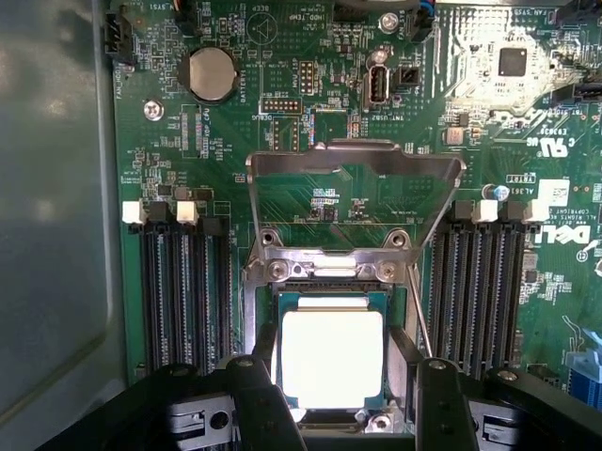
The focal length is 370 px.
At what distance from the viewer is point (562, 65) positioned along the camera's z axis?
149mm

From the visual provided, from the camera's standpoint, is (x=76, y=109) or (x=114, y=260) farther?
(x=114, y=260)

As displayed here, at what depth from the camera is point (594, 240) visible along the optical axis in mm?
159

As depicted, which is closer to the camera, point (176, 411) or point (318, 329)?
point (176, 411)

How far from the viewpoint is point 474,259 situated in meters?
0.15

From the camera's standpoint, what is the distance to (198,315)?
158 millimetres

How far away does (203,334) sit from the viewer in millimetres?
159

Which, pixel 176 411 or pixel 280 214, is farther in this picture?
pixel 280 214

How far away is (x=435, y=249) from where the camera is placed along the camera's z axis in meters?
0.16

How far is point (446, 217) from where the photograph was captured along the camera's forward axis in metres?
0.15

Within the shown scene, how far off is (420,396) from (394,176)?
9.2 cm

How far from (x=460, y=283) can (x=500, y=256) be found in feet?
0.07

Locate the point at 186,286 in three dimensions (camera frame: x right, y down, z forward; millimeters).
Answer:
(-48, 24, 156)

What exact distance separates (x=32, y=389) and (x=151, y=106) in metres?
0.11

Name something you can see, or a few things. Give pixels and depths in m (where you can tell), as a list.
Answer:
- green motherboard (283, 56): 0.148 m
- cpu cover (353, 158)

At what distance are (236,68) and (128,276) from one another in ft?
0.32

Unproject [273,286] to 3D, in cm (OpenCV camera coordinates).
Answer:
(-1.1, 2.4, 15.5)

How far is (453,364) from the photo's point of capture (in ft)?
0.35
